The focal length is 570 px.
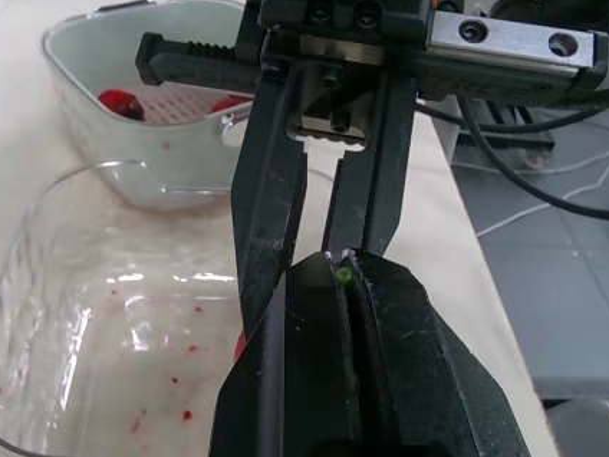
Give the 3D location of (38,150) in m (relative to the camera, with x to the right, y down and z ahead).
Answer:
(-0.183, -0.054, 0.381)

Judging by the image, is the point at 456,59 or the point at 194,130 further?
the point at 194,130

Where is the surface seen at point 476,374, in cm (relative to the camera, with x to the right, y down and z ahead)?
(2.0, 1.7, 6.6)

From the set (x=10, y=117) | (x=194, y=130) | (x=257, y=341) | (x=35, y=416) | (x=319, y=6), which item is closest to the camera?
(x=257, y=341)

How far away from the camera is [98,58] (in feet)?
1.273

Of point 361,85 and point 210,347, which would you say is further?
point 210,347

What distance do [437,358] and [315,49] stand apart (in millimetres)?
88

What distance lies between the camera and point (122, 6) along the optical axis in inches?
15.14

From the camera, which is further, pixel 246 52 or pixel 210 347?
pixel 210 347

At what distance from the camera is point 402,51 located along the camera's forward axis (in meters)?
0.126

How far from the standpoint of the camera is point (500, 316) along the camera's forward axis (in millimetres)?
321

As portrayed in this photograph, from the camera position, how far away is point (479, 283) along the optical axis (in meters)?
0.338

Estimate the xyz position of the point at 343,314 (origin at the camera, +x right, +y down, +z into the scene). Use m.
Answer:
(0.005, 0.011, 0.072)

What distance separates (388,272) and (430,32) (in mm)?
70

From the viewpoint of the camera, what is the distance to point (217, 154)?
32.0 cm

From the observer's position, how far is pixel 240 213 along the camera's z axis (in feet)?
0.409

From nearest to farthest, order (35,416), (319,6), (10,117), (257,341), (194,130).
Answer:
(257,341)
(319,6)
(35,416)
(194,130)
(10,117)

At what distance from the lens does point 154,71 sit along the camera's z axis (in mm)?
152

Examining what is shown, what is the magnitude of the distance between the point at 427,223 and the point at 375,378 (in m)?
0.318

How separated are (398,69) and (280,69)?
0.028 metres

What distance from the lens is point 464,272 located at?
34.4cm

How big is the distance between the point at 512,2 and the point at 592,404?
29.3cm

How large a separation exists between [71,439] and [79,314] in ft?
0.222
